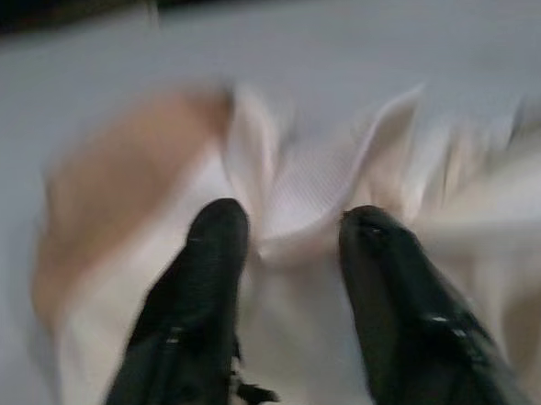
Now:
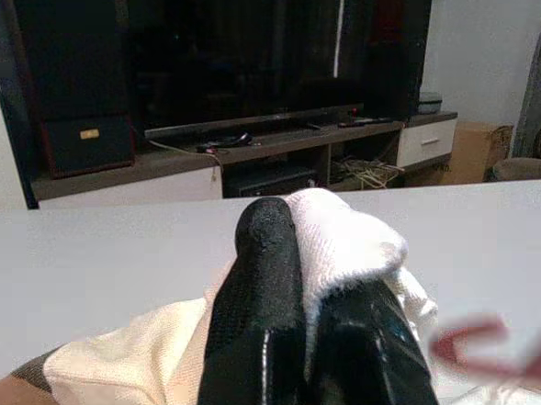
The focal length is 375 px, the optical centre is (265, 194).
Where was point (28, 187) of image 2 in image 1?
out of view
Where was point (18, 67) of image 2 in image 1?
out of view
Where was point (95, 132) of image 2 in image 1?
out of view
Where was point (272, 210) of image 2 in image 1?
on the gripper
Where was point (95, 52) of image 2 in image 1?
out of view
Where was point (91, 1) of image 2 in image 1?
out of view
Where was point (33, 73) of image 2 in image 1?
out of view
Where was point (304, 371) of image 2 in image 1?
on the gripper
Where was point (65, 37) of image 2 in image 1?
out of view
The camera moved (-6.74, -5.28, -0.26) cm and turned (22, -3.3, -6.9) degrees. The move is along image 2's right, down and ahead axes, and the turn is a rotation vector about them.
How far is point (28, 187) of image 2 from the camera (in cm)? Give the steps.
In image 1: out of view, so can't triangulate
Depth ≈ 90.9 cm
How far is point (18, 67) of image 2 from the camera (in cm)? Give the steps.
In image 1: out of view, so can't triangulate
Depth ≈ 88.8 cm
